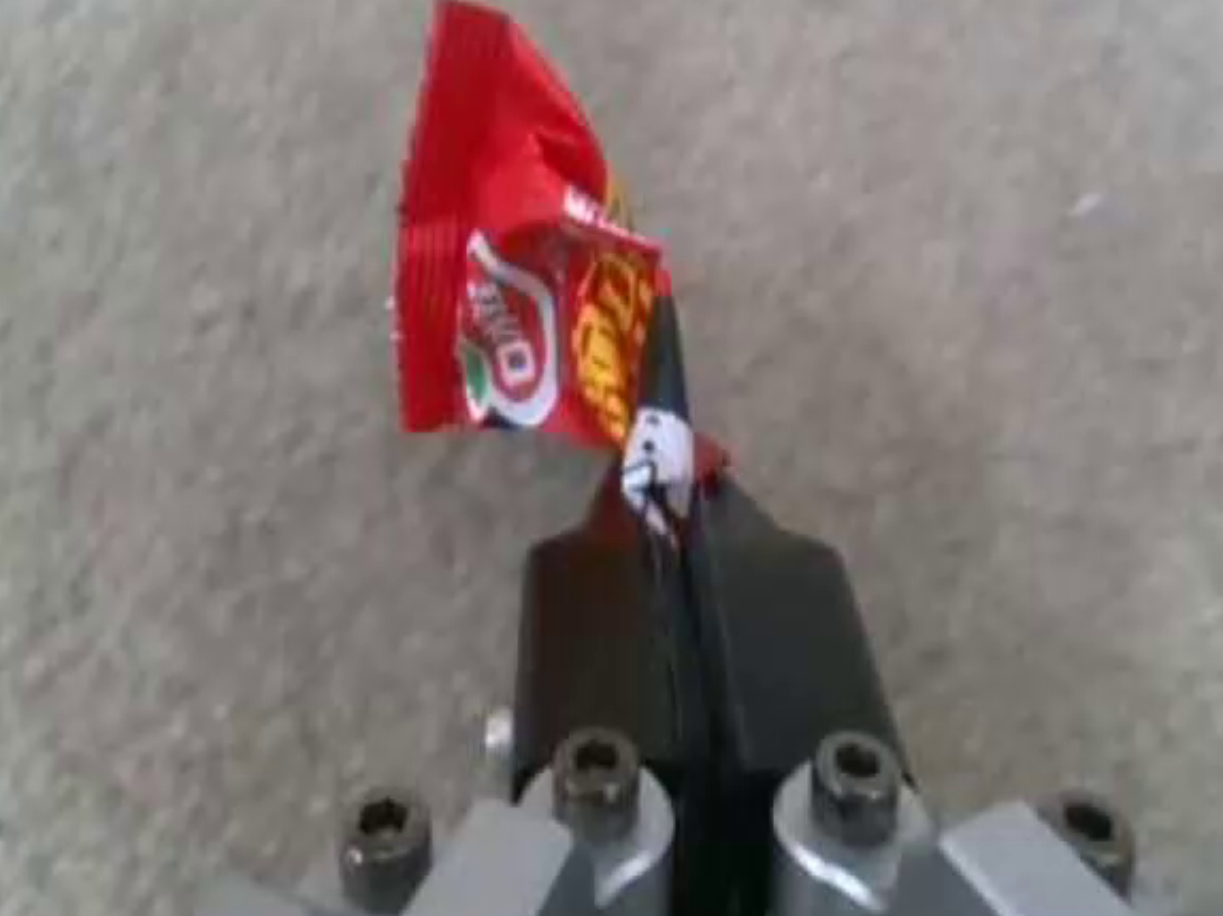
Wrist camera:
From where this photo was taken, how far away is the red snack wrapper? Reply in plain English.
Answer: The distance between the camera and the red snack wrapper comes out to 12.8 cm.
To grasp the red snack wrapper, what opening width is needed? Reply in plain English.
Answer: The red snack wrapper has a width of 2.9 cm.
